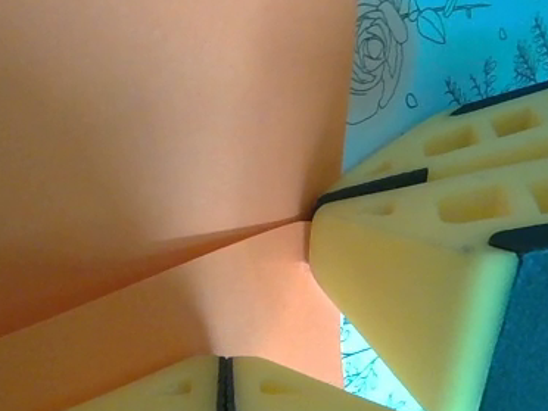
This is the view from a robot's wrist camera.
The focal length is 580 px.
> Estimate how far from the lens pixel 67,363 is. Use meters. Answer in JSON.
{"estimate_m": 0.080}
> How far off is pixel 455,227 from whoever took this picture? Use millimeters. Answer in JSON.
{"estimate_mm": 86}
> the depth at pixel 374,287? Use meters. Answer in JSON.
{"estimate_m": 0.097}
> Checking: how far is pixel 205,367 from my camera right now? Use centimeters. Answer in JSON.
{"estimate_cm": 8.5}
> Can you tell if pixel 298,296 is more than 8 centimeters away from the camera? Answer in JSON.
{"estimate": true}
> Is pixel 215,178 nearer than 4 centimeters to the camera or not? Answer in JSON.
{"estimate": false}
